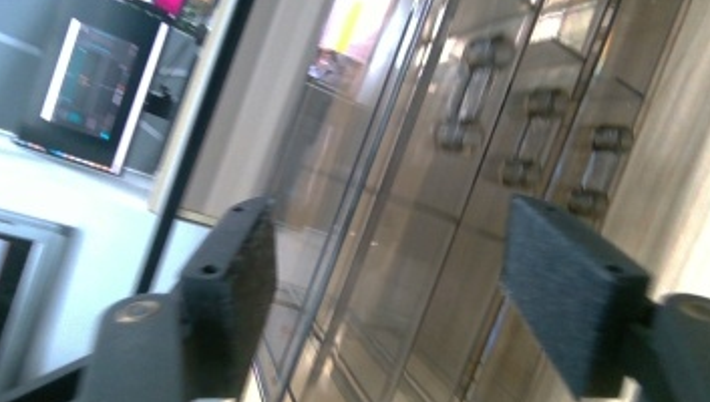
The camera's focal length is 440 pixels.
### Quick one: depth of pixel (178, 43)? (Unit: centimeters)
Roughly 169.2 cm from the viewpoint.

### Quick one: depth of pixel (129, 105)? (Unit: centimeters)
Roughly 161.2 cm from the viewpoint.

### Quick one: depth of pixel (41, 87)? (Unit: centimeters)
Roughly 151.9 cm from the viewpoint.

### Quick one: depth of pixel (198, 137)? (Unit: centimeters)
Roughly 105.8 cm from the viewpoint.

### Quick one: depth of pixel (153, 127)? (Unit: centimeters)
Roughly 184.8 cm from the viewpoint.

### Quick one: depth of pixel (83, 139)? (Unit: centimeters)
Roughly 157.4 cm from the viewpoint.

